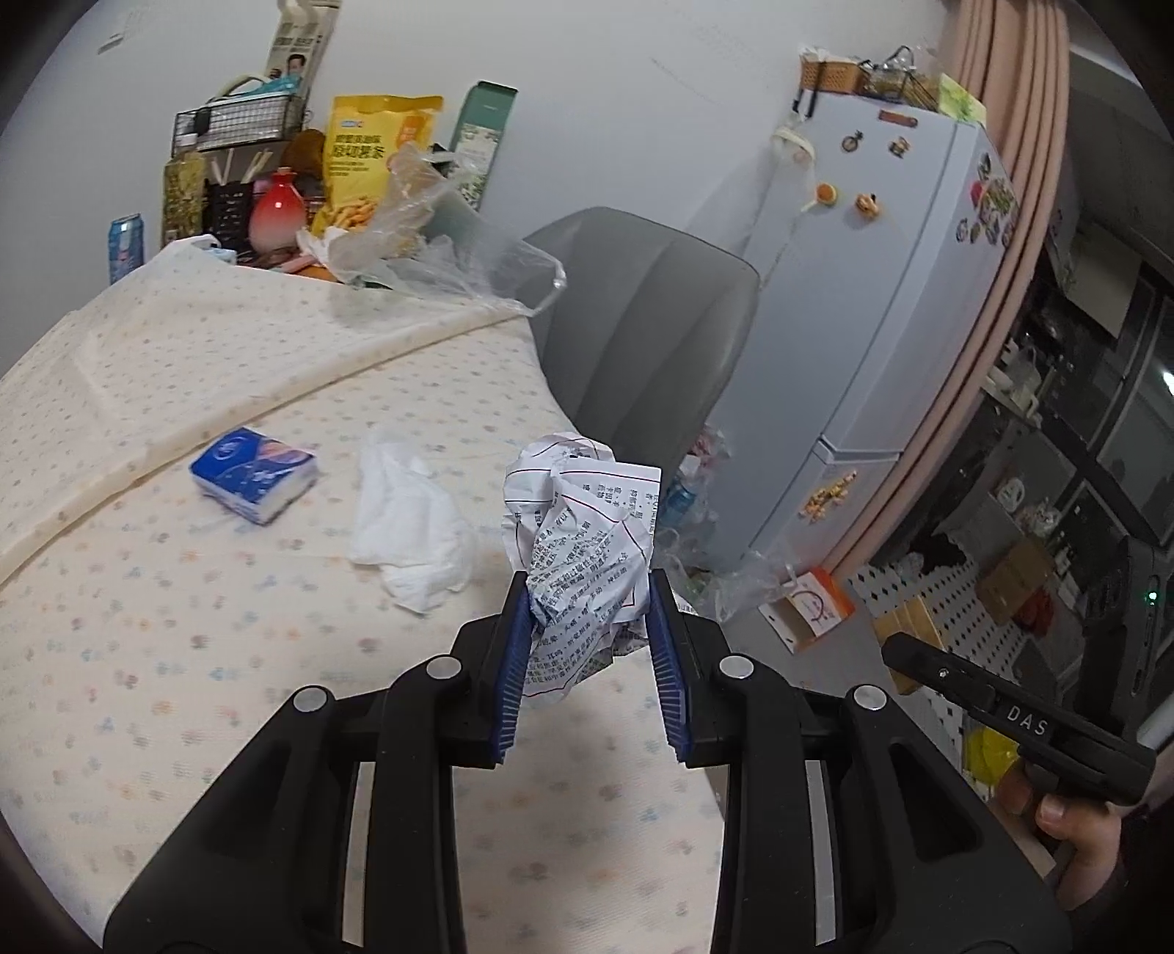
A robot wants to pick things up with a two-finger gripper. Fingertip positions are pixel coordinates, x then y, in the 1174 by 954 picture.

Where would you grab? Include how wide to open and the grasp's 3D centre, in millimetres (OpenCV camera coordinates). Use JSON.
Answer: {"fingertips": [[325, 550], [456, 495]], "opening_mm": 85, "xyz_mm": [-104, 27, 226]}

